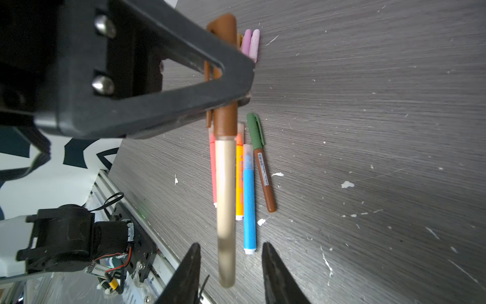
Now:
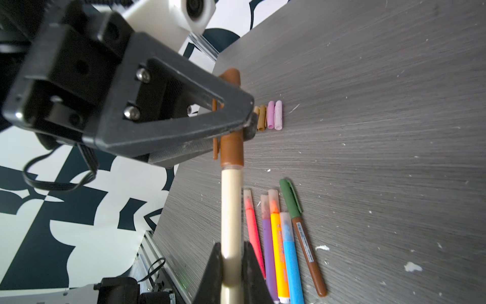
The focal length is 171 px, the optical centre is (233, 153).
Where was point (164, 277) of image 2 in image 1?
[122, 210]
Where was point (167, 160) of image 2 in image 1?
moved
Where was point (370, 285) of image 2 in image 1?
[312, 200]
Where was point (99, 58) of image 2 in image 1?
moved
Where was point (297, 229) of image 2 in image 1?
[257, 159]
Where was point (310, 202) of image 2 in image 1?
[273, 136]
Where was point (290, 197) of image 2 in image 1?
[255, 131]
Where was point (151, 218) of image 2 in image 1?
[105, 157]
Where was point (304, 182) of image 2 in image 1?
[270, 117]
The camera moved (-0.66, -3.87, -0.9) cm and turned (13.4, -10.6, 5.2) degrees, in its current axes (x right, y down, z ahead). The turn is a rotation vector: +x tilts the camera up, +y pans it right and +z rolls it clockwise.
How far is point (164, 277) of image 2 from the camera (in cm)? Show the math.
Same point in image 1: (122, 210)
Lens distortion: small, but non-square pixels can throw off triangulation
Depth ≈ 41.2 cm
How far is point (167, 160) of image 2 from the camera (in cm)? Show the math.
Same point in image 1: it moved, so can't triangulate
Depth ≈ 12.1 cm
